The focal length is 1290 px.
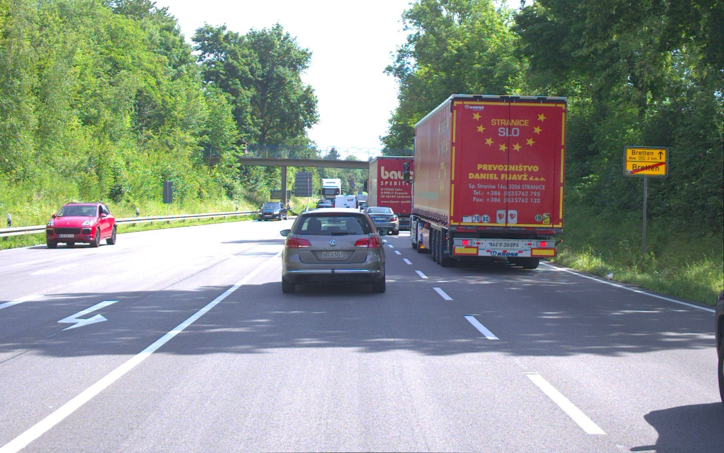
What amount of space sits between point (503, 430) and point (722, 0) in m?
17.5

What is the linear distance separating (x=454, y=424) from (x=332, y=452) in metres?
1.37

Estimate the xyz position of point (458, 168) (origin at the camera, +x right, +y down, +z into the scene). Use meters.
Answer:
(2.28, -1.22, 29.76)

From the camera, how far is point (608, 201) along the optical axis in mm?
50273

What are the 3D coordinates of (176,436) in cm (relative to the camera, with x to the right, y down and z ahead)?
(-122, 142, 860)

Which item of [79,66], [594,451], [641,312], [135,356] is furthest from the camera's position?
[79,66]

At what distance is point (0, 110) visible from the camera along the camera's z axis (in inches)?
2610

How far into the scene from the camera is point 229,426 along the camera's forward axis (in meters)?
8.97

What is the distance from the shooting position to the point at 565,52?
1933 inches

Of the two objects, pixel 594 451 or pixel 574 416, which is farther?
pixel 574 416

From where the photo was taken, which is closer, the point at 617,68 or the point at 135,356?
the point at 135,356

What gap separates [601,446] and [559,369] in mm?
3837

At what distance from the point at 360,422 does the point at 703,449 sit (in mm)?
2359

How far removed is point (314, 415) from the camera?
31.1 ft

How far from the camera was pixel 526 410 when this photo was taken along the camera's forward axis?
9.78 m

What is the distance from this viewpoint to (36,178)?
7375 cm

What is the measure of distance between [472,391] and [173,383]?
261 centimetres

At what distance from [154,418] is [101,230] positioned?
4121 cm

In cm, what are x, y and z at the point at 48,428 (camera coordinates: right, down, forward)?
(-215, 142, 894)

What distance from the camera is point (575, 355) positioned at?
525 inches

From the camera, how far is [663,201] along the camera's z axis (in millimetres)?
41444

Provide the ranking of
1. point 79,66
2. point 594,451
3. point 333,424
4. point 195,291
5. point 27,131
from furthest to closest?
point 79,66 > point 27,131 > point 195,291 > point 333,424 > point 594,451

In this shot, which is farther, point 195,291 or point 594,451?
point 195,291
